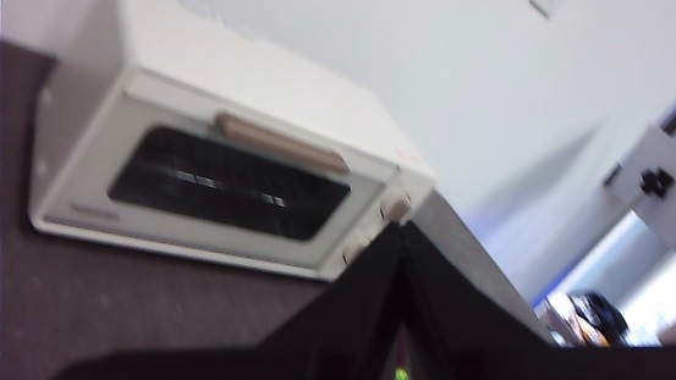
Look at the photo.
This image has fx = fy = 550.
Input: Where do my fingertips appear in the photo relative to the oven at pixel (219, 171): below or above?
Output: The fingertips appear below the oven at pixel (219, 171) in the photo.
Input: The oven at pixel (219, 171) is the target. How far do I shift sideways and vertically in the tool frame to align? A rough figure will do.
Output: Move the gripper 7 in left and 6 in down.
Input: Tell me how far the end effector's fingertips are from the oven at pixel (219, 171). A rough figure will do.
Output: About 16 in from the oven at pixel (219, 171).
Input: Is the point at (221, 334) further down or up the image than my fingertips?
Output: In the image, the point at (221, 334) appears further down.
